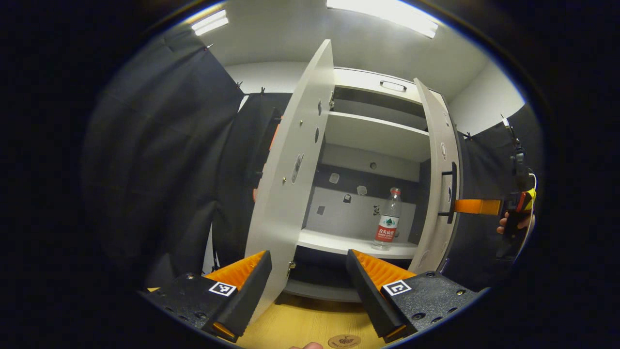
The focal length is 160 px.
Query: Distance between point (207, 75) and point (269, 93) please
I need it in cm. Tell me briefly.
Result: Best guess: 61.4 cm.
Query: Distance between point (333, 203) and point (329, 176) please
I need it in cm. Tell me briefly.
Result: Best guess: 13.5 cm.
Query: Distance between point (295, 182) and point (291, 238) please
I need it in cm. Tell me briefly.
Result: Best guess: 15.2 cm.
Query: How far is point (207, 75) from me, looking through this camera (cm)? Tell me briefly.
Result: Estimated at 54.5 cm.
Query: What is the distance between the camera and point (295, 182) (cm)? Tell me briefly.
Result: Roughly 25.0 cm from the viewpoint.
